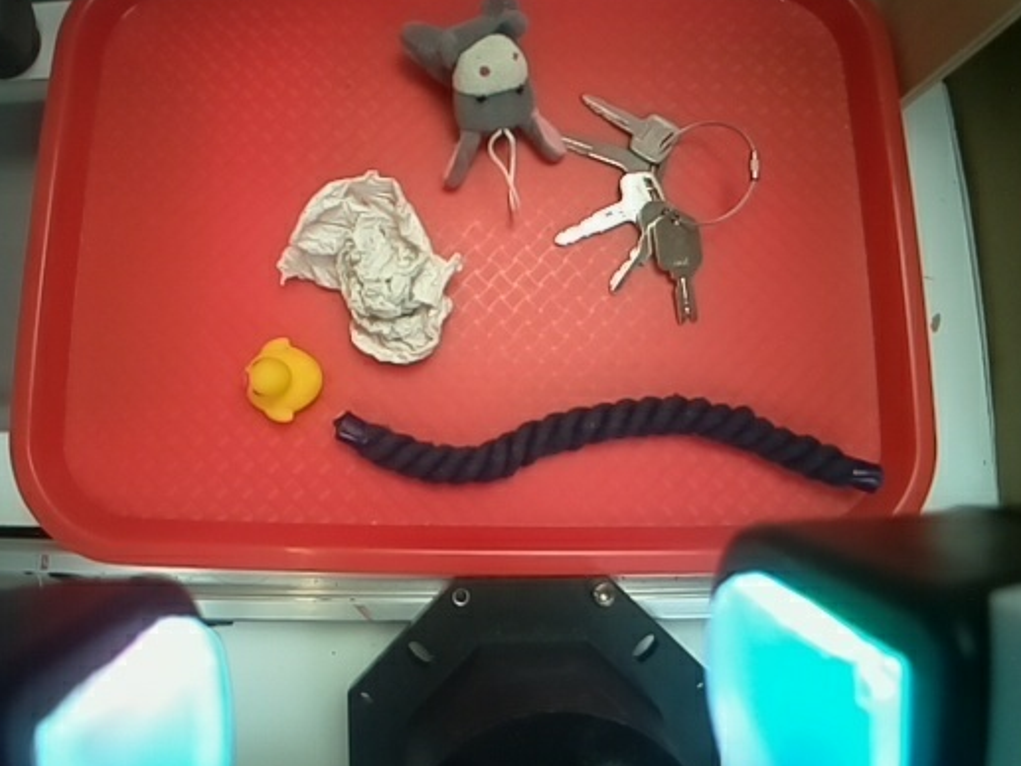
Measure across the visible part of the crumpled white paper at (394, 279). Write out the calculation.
Real size: about 8.3 cm
Edge pixels: (308, 204), (443, 323)
Apparent size = sqrt((443 - 308)^2 + (323 - 204)^2) = 180 px
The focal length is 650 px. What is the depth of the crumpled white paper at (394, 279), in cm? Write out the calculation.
Depth = focal length * real size / apparent size = 650 * 8.3 / 180 = 30.0 cm
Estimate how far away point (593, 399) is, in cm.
30.6
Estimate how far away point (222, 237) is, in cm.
31.2
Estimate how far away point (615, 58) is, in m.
0.33
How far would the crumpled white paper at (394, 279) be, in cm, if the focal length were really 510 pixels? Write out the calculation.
Depth = focal length * real size / apparent size = 510 * 8.3 / 180 = 23.5 cm
